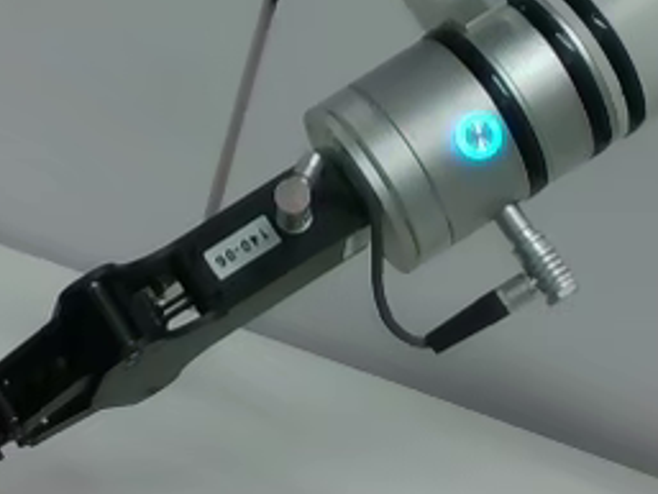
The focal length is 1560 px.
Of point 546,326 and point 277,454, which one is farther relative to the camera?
point 546,326

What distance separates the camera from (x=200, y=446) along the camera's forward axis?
62.2 centimetres

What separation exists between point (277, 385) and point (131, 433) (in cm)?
12.2

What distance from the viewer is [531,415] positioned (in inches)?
30.82

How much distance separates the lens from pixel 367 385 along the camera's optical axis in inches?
29.95

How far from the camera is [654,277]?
0.765 m

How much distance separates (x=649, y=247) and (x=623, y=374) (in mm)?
64

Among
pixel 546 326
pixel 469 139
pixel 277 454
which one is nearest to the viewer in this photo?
pixel 469 139

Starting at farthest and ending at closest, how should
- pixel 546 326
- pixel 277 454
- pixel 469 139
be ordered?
1. pixel 546 326
2. pixel 277 454
3. pixel 469 139

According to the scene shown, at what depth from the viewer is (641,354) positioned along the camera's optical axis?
2.530ft

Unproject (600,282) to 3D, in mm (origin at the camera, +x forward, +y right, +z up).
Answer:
(769, 130, -17)

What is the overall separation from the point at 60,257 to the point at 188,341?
0.348m

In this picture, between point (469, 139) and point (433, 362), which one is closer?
point (469, 139)

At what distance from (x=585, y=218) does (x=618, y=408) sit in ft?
0.307

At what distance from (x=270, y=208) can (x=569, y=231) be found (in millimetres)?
321

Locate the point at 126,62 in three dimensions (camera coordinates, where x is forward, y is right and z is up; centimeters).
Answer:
(79.3, -10.4, 9.5)

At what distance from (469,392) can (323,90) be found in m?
0.166

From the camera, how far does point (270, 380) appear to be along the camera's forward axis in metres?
0.722

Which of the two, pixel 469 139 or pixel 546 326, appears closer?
pixel 469 139

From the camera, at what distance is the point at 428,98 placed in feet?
1.536

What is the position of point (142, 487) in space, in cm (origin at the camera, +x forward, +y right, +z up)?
(56.7, -6.8, -8.7)

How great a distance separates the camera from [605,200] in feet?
2.498

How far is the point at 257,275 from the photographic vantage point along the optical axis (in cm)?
47.3
